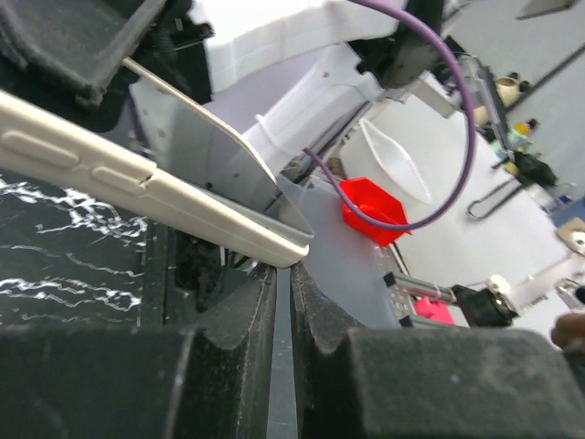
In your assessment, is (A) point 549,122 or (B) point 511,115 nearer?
(A) point 549,122

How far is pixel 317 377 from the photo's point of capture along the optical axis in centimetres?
5.2

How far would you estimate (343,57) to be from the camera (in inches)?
14.44

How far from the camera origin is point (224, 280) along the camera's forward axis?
52.7 cm

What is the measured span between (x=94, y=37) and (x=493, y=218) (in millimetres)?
2452

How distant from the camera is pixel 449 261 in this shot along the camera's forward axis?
7.418ft

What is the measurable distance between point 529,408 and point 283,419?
1.589ft

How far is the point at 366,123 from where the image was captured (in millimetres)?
1237

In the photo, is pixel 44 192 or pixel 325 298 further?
pixel 44 192

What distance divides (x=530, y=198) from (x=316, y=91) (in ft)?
7.167

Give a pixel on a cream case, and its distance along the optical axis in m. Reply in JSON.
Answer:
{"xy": [138, 178], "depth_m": 0.075}

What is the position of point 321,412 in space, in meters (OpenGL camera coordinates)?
(0.006, -0.033, -0.062)

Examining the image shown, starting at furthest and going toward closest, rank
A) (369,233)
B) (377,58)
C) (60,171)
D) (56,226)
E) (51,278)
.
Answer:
(369,233) → (56,226) → (51,278) → (377,58) → (60,171)

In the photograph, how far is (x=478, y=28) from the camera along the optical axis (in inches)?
111.88

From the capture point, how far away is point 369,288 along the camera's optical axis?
2.478 feet

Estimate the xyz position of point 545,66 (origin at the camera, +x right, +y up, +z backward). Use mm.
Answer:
(1784, 1073, -2430)

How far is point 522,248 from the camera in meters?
2.009

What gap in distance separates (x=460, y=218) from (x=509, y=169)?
1.331ft
